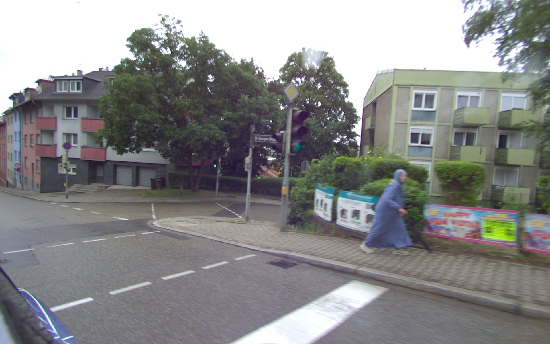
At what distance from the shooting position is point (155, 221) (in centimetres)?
1109

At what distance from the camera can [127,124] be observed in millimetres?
17844

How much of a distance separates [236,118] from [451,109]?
16651mm

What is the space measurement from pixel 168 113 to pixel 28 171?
2611 cm

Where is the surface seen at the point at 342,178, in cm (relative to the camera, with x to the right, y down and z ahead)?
(221, 22, 881)

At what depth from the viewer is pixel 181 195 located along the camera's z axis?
72.7 ft

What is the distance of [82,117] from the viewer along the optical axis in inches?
1114

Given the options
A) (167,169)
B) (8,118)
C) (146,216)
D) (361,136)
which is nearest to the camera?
(146,216)

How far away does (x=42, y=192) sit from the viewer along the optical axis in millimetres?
30069

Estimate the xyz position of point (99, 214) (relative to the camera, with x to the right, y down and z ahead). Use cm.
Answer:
(-826, 203, 1382)

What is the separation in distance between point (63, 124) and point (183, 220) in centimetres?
2515

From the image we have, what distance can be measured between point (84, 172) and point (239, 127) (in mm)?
19578

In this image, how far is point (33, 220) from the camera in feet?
37.2

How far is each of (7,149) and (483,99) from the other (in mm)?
67002

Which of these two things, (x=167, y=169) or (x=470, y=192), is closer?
(x=470, y=192)

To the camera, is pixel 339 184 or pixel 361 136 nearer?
pixel 339 184

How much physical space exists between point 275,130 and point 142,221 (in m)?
12.8

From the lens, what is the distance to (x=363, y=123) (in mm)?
32868

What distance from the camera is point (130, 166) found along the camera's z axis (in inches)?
1072

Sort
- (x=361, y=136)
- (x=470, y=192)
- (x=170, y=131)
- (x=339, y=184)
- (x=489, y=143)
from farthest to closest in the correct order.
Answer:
1. (x=361, y=136)
2. (x=489, y=143)
3. (x=170, y=131)
4. (x=339, y=184)
5. (x=470, y=192)

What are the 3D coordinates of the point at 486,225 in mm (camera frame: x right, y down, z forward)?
(3689, 909, 4885)

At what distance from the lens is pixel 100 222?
1057 centimetres

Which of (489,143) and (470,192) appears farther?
(489,143)
